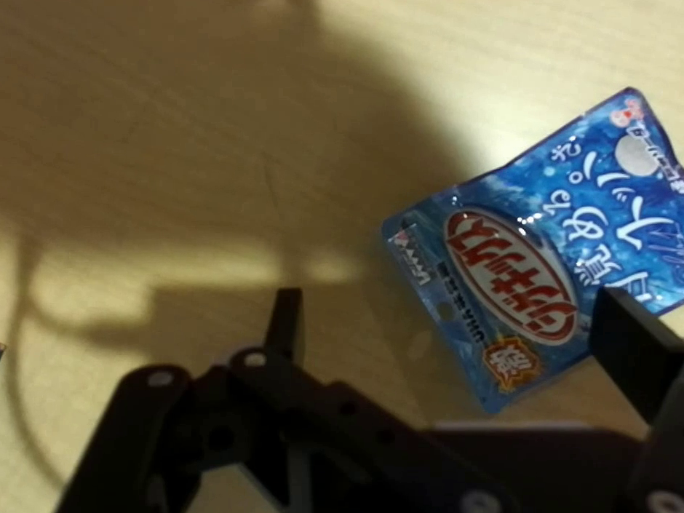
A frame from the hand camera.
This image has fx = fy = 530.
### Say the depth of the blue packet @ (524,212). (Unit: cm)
21.8 cm

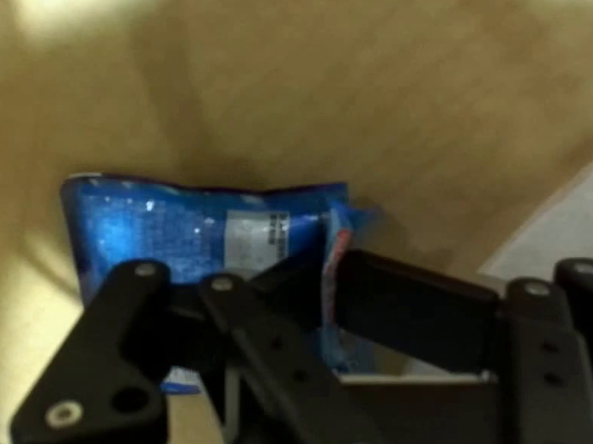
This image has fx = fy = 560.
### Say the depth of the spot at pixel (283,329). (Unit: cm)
10.5 cm

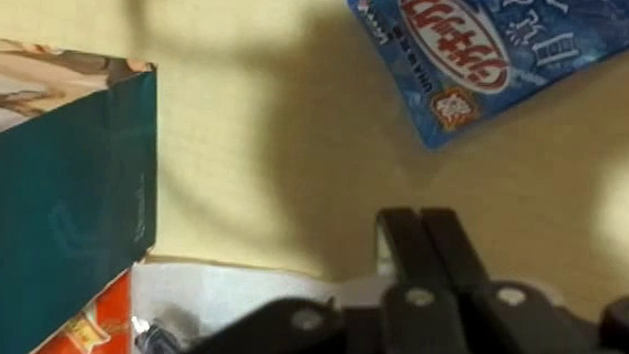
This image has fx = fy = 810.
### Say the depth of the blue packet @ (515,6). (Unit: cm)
36.8 cm

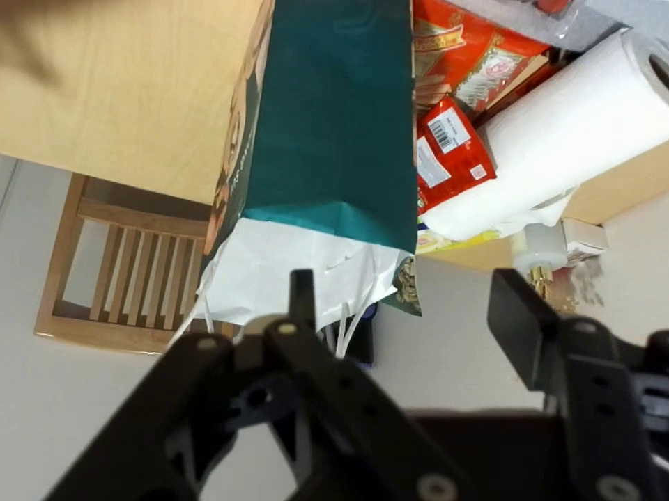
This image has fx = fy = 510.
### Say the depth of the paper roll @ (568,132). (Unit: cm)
51.0 cm

